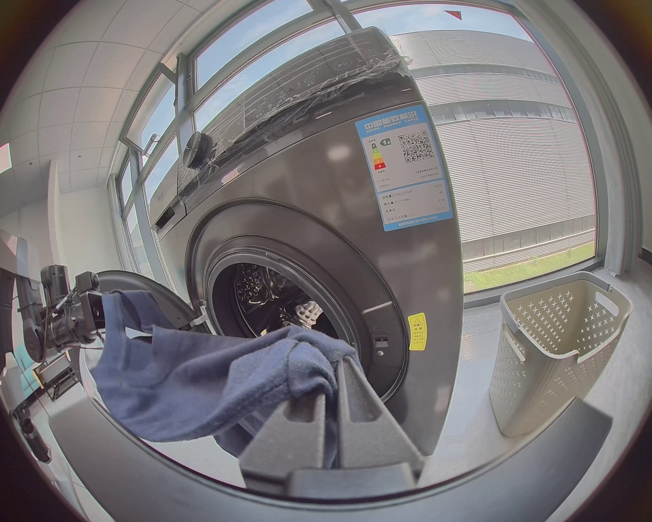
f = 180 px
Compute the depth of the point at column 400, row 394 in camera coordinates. ~21.9 cm.
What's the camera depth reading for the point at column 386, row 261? ~17.4 cm.
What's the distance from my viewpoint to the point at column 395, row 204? ~15.4 cm.
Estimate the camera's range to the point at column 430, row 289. ~16.5 cm.
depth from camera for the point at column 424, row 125 ~12.3 cm.
